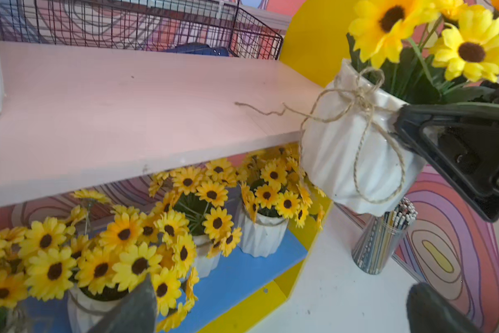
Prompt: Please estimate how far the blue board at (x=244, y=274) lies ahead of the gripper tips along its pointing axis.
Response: Looks like 23.3 cm.

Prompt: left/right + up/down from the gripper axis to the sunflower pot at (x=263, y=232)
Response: You'd move 2.6 cm to the left and 23.1 cm down.

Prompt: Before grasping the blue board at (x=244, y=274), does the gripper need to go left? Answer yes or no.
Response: Yes.

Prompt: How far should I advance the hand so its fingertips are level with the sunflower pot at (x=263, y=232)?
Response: I'd say 26.6 cm.

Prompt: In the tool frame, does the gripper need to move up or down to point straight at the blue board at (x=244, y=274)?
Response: In the gripper's own frame, pointing straight at the blue board at (x=244, y=274) requires the gripper to move down.

